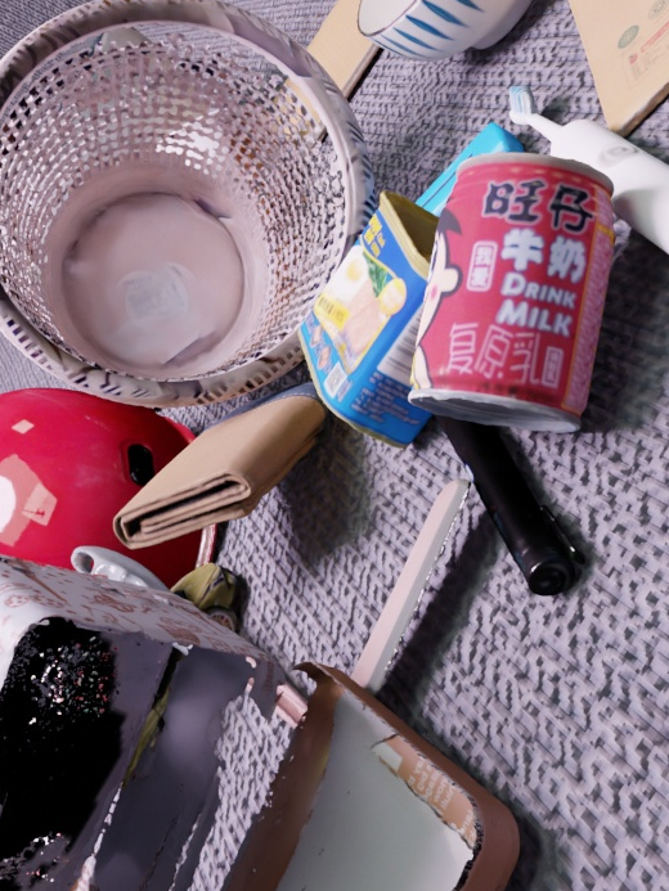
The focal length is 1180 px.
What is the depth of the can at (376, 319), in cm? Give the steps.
Edge pixels: (390, 193), (382, 442)
Real span ≈ 11.8 cm
Span in pixels = √((390 − 382)² + (442 − 193)²) = 249 px
Distance from the camera = focal length × real span ÷ span in pixels = 1180 × 11.8 ÷ 249 = 55.9 cm
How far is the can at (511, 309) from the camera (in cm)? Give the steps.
Edge pixels: (541, 154), (494, 424)
Real span ≈ 10.4 cm
Span in pixels = √((541 − 494)² + (424 − 154)²) = 274 px
Distance from the camera = focal length × real span ÷ span in pixels = 1180 × 10.4 ÷ 274 = 44.8 cm
